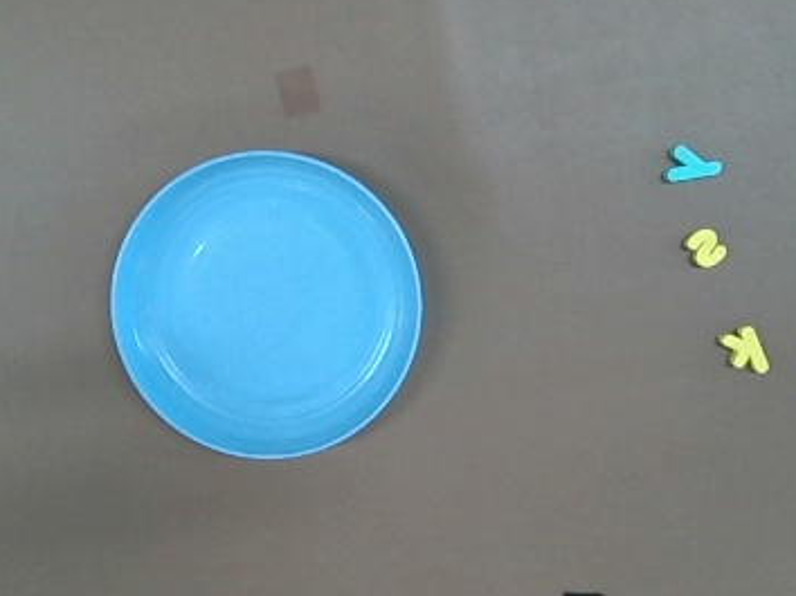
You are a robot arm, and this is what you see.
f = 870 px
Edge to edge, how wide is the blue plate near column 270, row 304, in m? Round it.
0.20 meters, roughly.

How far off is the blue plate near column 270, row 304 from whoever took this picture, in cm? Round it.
57 centimeters from the camera.

